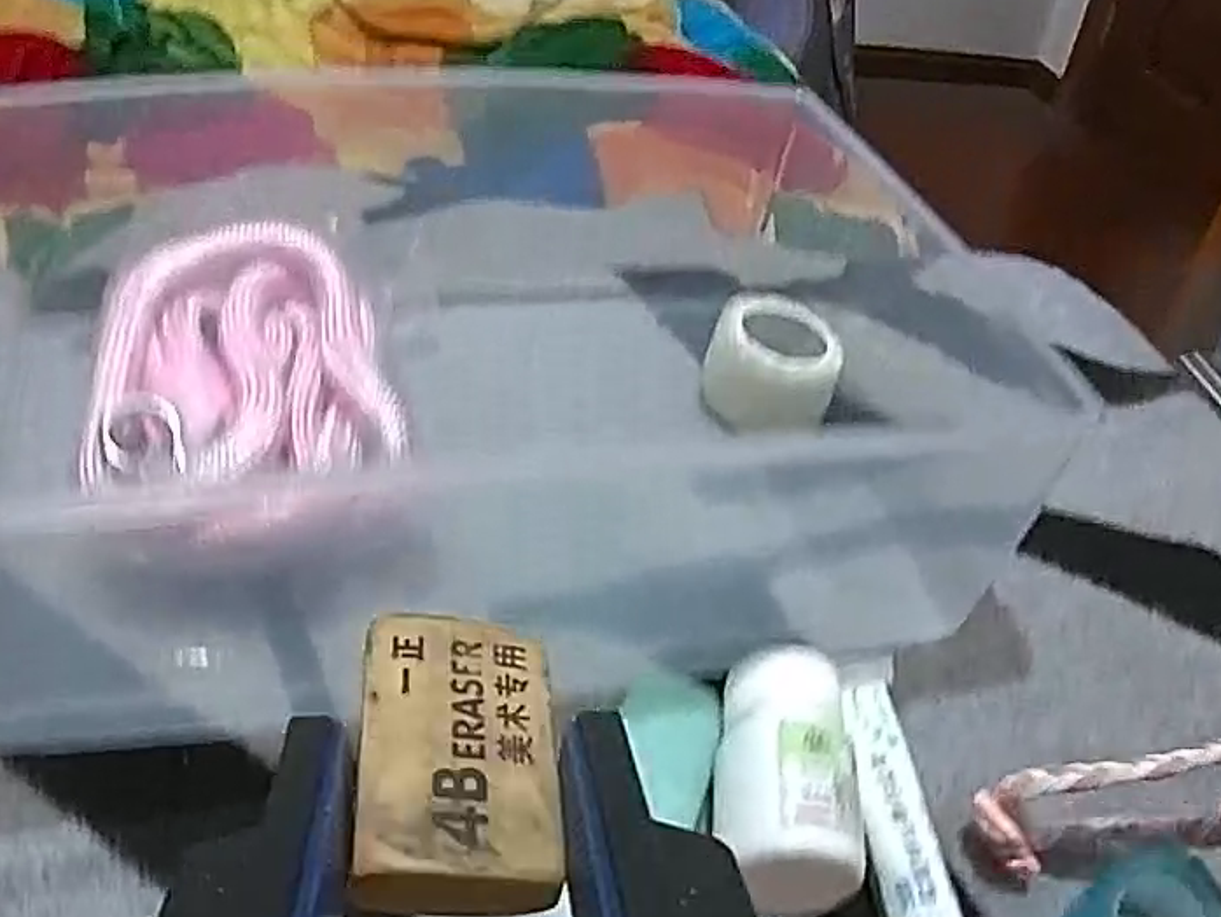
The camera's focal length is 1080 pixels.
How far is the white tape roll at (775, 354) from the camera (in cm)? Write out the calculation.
Physical size ≈ 3.7 cm
Opposite edges: (710, 344), (833, 390)
Apparent size = √((833 - 710)² + (390 - 344)²) = 131 px
Depth = focal length × physical size / apparent size = 1080 × 3.7 / 131 = 30.5 cm
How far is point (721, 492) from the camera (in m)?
0.186
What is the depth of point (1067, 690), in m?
0.241
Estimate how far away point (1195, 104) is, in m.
1.772
